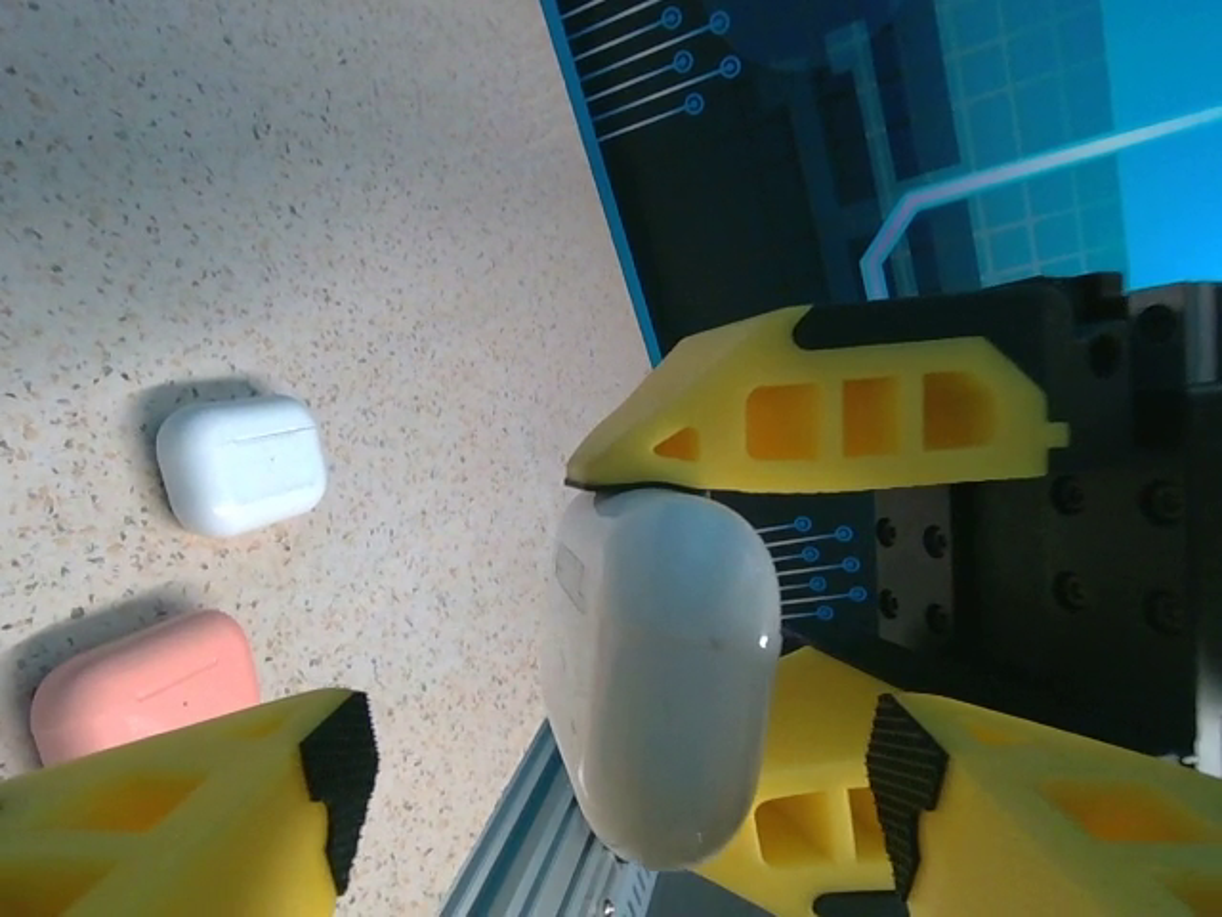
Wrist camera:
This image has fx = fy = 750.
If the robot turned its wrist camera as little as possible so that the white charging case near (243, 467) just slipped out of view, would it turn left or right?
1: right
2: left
1
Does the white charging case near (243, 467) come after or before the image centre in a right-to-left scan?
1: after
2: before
1
